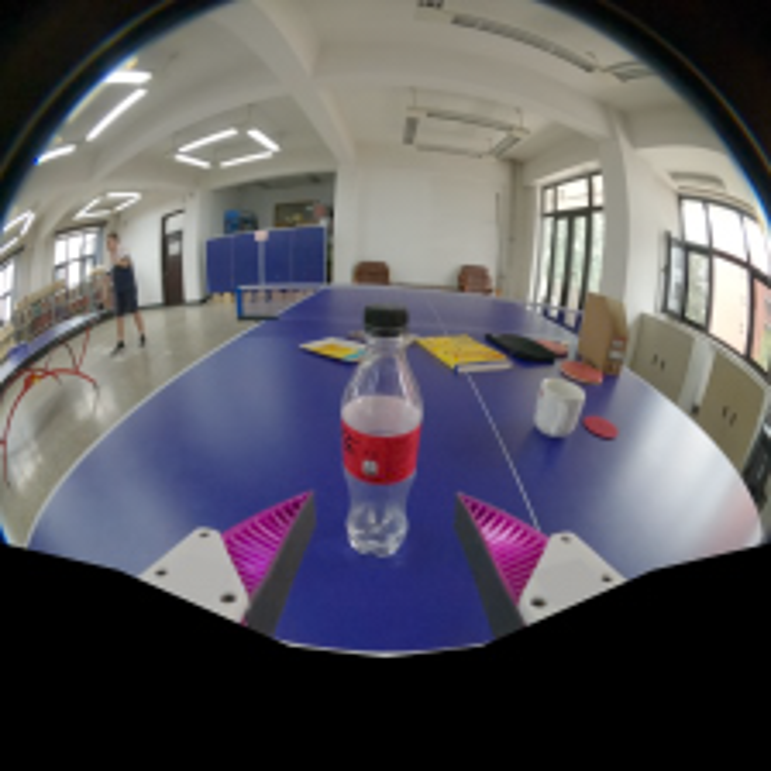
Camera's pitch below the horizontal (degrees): 24 degrees
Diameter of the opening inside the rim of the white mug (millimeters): 81 mm
